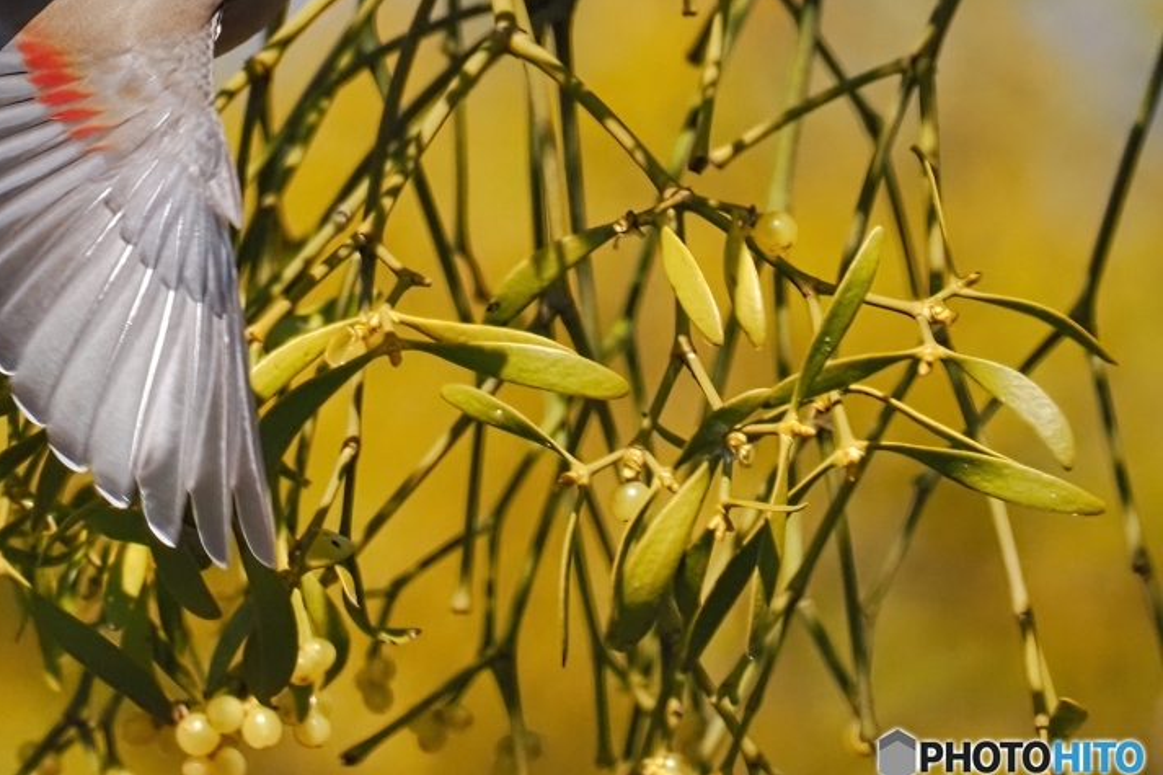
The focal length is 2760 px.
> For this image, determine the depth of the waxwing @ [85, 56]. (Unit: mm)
634 mm
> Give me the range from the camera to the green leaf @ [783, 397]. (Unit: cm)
54.3 cm
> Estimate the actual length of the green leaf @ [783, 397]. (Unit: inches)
2.0 in
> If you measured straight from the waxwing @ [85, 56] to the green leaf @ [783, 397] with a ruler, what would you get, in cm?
18.6 cm
